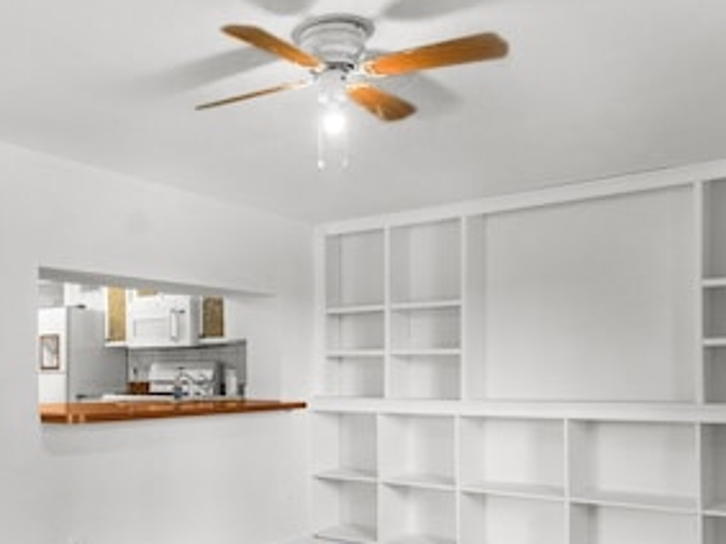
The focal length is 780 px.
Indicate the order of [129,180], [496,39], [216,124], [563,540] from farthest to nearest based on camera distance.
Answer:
[563,540], [129,180], [216,124], [496,39]

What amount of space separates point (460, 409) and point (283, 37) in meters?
2.97

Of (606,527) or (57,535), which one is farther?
(606,527)

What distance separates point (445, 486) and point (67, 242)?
8.94ft

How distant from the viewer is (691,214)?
472cm

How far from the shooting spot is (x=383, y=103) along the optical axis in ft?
9.08

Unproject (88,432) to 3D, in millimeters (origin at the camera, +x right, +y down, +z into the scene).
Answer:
(-1400, 816, 3731)

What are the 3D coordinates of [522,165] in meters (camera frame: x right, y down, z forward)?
(0.80, -0.54, 4.40)

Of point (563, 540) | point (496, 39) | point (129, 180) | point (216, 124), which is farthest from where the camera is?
point (563, 540)

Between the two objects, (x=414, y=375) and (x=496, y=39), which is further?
(x=414, y=375)

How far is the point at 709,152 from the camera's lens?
172 inches

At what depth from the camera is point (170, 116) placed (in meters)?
3.26

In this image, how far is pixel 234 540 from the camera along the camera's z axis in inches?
183

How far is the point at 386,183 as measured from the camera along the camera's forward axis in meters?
4.64

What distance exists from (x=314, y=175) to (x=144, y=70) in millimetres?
1699

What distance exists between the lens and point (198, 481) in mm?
4415

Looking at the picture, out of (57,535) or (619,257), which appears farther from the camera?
(619,257)

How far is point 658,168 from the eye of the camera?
4614 mm

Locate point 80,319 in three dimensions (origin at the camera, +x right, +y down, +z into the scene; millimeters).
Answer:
(-2890, 476, 7567)

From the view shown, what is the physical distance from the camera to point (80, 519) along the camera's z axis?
3624 mm

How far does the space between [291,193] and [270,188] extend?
7.4 inches

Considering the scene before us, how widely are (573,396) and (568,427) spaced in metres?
0.40

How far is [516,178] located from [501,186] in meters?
0.17
